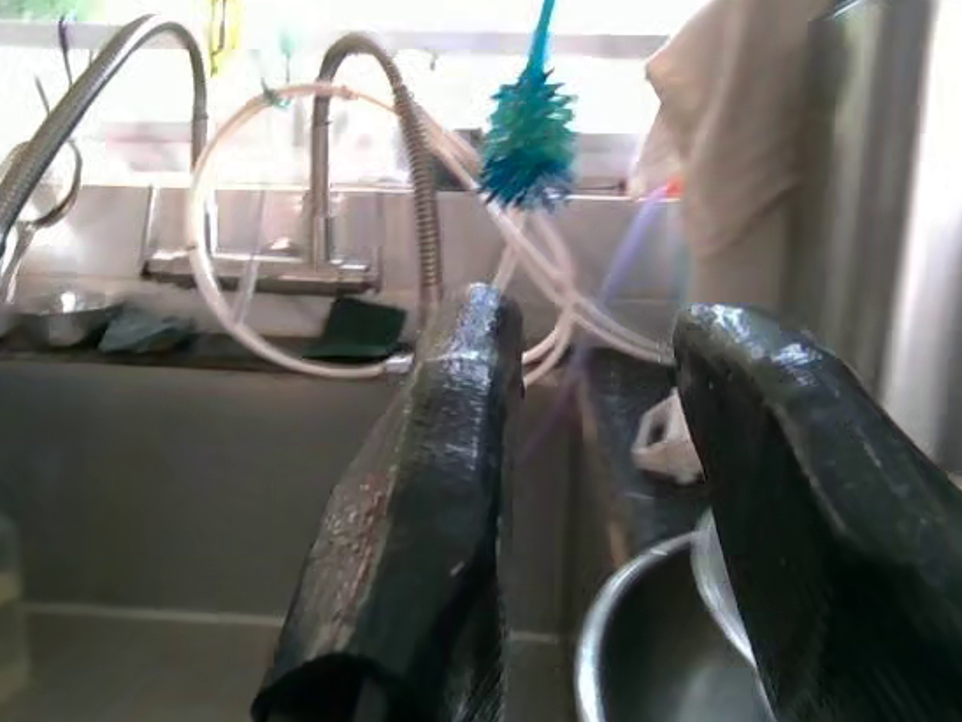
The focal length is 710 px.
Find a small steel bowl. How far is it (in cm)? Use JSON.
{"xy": [67, 318], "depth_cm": 55.2}
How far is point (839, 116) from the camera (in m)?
0.33
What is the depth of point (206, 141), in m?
0.53
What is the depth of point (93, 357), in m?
0.54
